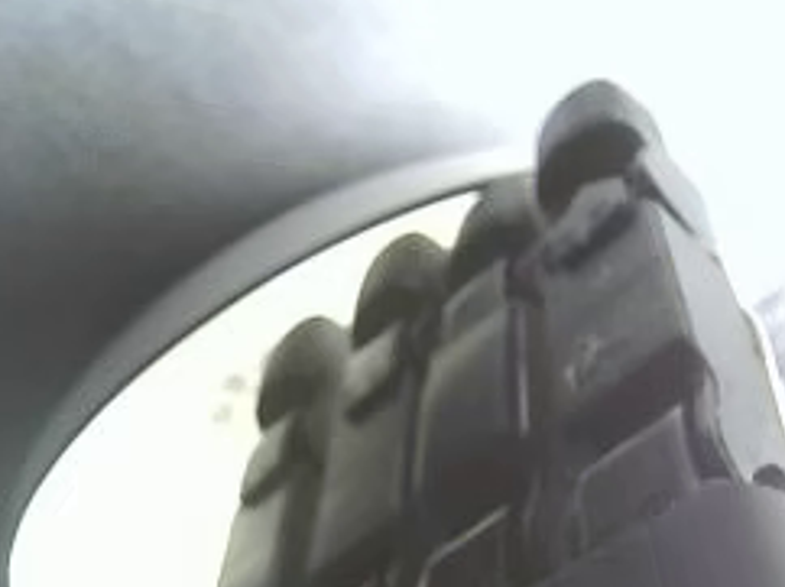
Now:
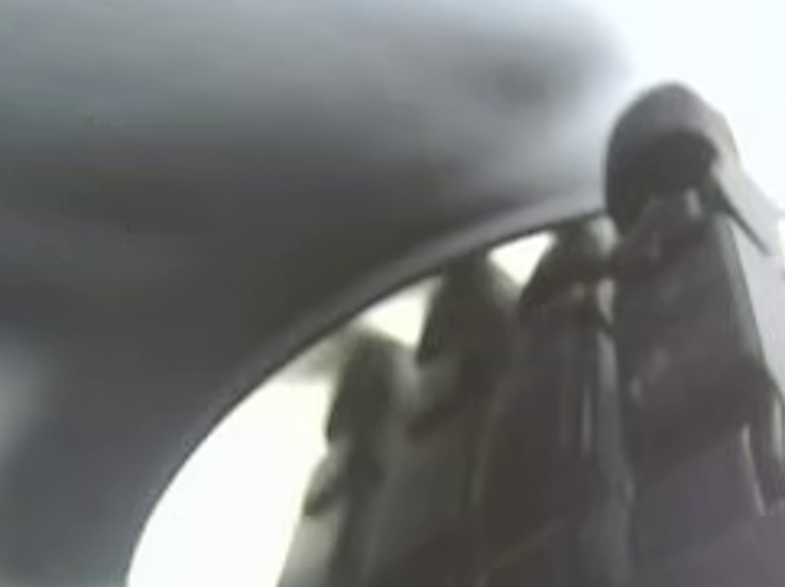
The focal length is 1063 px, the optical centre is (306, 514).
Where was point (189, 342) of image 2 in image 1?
[38, 325]
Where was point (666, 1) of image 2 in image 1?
out of view
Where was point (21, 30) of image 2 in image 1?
out of view
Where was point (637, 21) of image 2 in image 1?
out of view
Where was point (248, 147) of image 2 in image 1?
[13, 120]
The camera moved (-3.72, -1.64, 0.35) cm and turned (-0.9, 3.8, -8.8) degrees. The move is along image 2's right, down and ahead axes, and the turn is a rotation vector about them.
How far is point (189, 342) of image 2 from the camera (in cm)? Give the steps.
Match in image 1: (38, 325)
Lens distortion: small
With the camera's turn undone = (38, 325) rotated by (0.9, -3.8, 8.8) degrees = (-5, 259)
Disparity in x = -5 - 189 = -194 px
Pixels from centre = -5 - 306 = -311 px
Depth = (focal length · move right - pixels from centre · move ahead) / disparity = (1063 · (-3.72) - (-311) · 0.35) / (-194) = (-3954.36 - (-108.85)) / (-194) = -3845.51 / (-194) = 19.8 cm
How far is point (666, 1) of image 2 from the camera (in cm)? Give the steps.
Match in image 1: out of view, so can't triangulate
Depth by eye ≈ 16.2 cm
